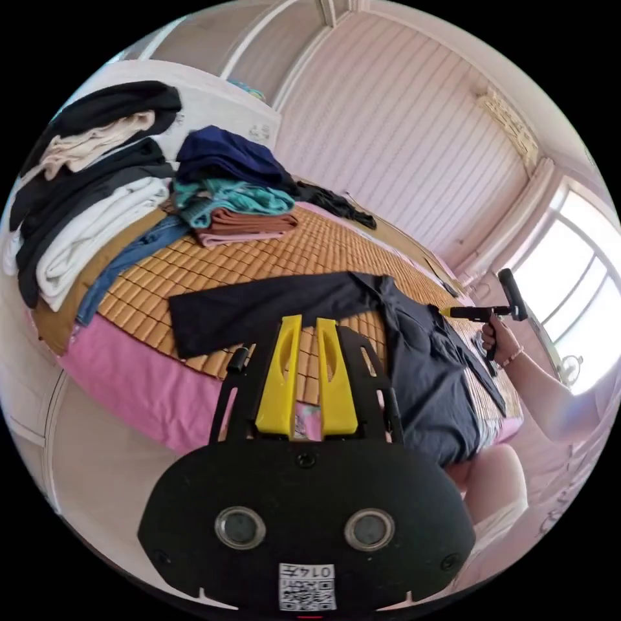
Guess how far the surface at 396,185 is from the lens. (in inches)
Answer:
64.0 inches
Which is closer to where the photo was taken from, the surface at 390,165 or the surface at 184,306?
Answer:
the surface at 184,306
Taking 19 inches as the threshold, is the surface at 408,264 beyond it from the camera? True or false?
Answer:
true
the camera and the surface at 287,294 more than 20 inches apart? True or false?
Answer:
false
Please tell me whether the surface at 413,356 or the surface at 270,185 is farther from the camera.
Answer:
the surface at 413,356
